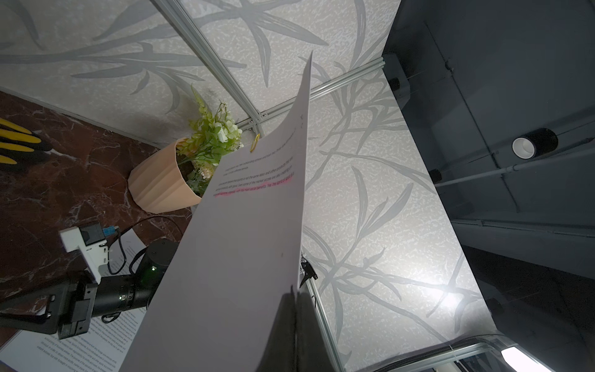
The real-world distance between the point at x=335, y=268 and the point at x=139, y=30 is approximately eighty-eight centimetres.
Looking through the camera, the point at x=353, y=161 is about eighty-six centimetres away.
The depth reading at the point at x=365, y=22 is sixty-five centimetres.
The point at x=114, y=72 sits fifty-one centimetres from the camera.
